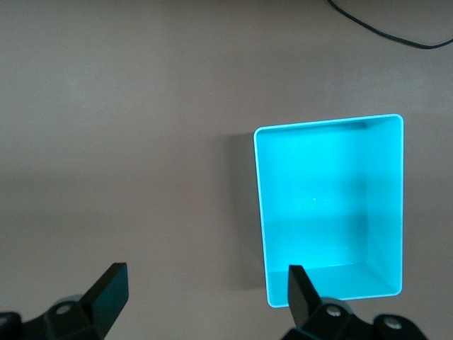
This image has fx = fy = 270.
The turquoise bin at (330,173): nearer than 300 millimetres to the end effector's fingertips?
Answer:
Nope
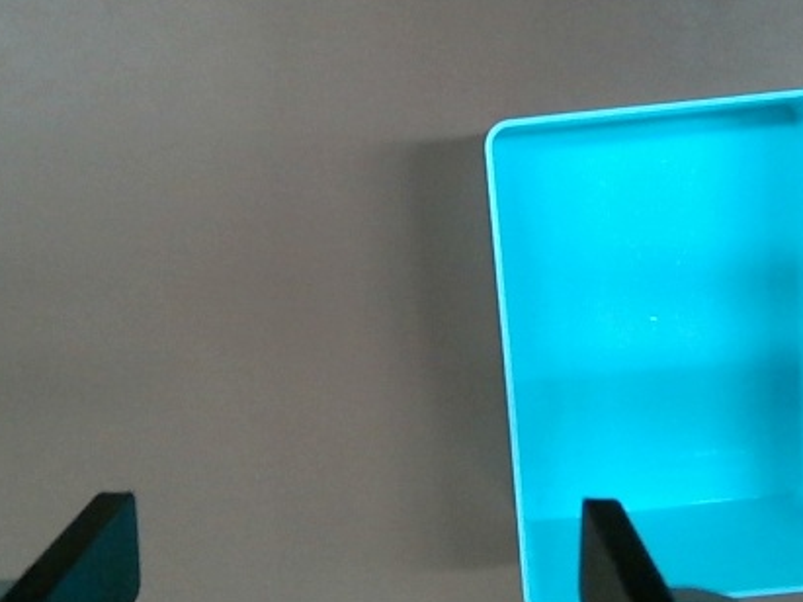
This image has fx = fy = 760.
The turquoise bin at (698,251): nearer than 780 millimetres to the end effector's fingertips?
Answer:
Yep
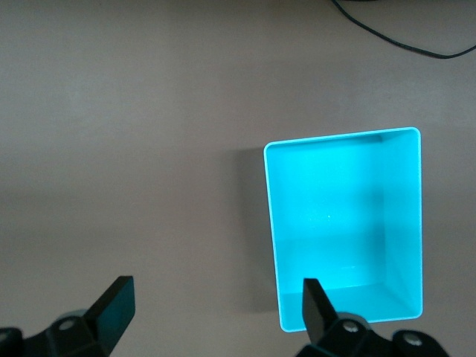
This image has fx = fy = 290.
The turquoise bin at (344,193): nearer than 900 millimetres to the end effector's fingertips?
Answer:
Yep
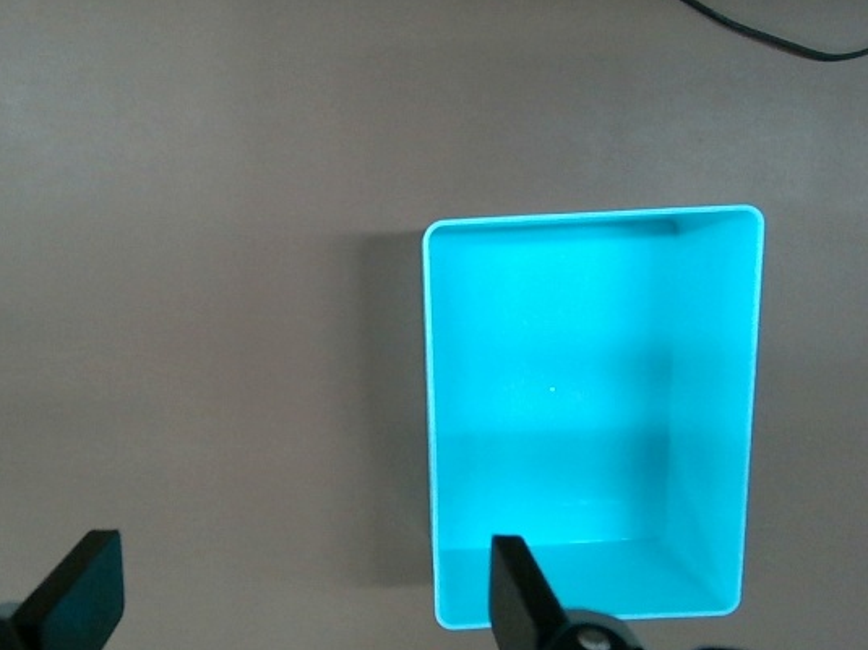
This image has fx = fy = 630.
The turquoise bin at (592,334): nearer than 200 millimetres to the end effector's fingertips?
Answer:
Nope
